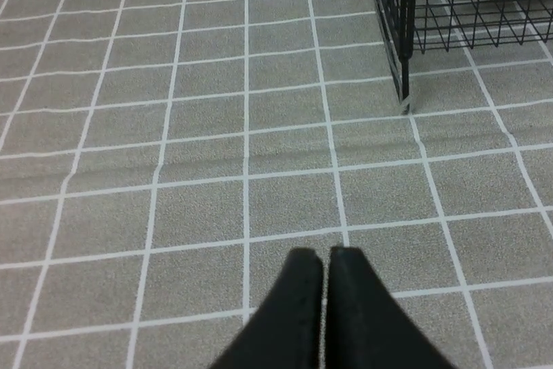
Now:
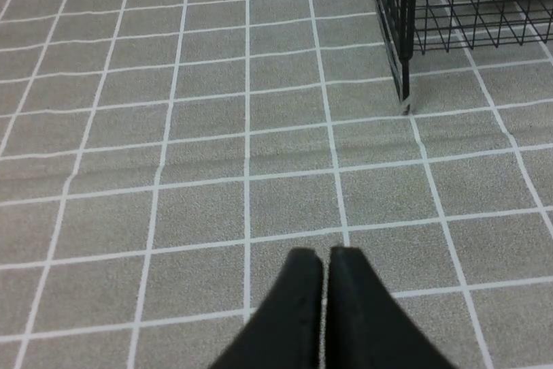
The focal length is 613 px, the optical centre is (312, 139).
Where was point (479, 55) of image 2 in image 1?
[479, 55]
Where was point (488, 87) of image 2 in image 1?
[487, 87]
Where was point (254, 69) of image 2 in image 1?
[253, 68]
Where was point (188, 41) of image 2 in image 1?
[186, 40]
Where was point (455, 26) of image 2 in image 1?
[455, 25]
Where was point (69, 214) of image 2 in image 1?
[67, 213]
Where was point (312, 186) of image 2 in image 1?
[311, 186]
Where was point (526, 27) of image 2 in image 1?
[526, 27]
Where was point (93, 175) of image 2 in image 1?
[91, 174]
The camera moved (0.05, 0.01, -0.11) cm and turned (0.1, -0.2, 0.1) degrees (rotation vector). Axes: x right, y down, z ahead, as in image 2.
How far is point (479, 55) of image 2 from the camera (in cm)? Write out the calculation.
In image 1: (479, 55)
Lens distortion: small
With the camera's turn undone = (479, 55) rotated by (-0.1, 0.2, -0.1) degrees = (481, 56)
Shift in x = 481 - 479 = 2 px, too small to triangulate
Depth: about 39.3 cm
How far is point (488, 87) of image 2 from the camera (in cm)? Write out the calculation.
In image 1: (487, 87)
Lens distortion: small
With the camera's turn undone = (487, 87) rotated by (-0.1, 0.2, -0.1) degrees = (489, 88)
Shift in x = 489 - 488 = 1 px, too small to triangulate
Depth: about 36.8 cm
